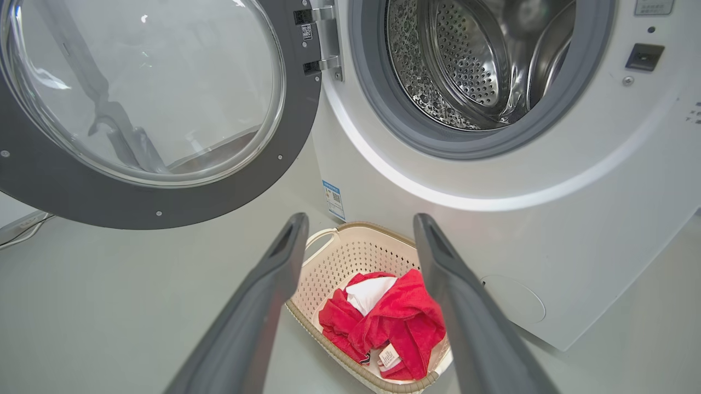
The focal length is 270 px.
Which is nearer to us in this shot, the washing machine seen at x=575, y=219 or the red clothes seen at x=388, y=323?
The washing machine
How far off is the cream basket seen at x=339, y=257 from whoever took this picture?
Roughly 55.3 centimetres
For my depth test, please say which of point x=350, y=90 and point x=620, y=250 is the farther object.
Point x=350, y=90
